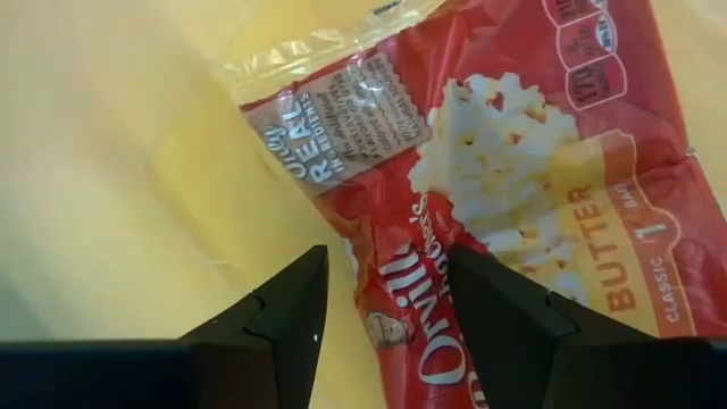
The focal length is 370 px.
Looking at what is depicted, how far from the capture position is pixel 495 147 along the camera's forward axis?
0.303 ft

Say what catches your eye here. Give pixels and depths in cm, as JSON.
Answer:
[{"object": "popcorn bag", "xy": [512, 216], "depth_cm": 9.8}]

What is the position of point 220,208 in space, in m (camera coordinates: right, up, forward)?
(-0.055, -0.003, 0.144)

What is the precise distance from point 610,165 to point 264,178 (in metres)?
0.109

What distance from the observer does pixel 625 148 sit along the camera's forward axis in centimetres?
8.9

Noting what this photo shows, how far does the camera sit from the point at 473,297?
0.088 metres

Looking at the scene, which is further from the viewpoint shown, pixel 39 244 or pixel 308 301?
pixel 39 244

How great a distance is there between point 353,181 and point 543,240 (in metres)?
0.053

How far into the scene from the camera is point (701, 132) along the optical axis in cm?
10.0

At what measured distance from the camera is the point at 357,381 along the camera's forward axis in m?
0.134

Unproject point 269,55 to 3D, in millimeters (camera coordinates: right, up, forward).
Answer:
(-25, 41, 103)

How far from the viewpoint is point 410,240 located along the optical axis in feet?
0.316

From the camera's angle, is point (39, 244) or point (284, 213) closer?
point (284, 213)

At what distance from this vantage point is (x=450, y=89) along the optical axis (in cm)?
9.1

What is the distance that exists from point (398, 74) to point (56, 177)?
0.170 metres

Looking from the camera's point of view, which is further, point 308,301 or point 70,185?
point 70,185

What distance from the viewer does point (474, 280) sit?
0.087 meters

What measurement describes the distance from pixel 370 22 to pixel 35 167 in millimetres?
176
